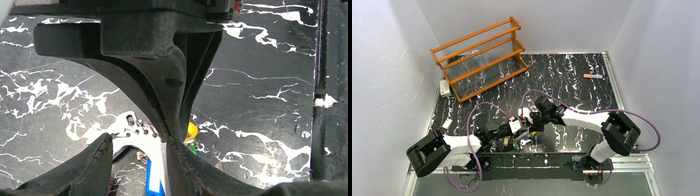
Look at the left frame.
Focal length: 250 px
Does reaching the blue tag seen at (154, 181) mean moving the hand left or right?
Right.
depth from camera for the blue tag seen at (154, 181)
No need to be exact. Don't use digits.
Eight inches.
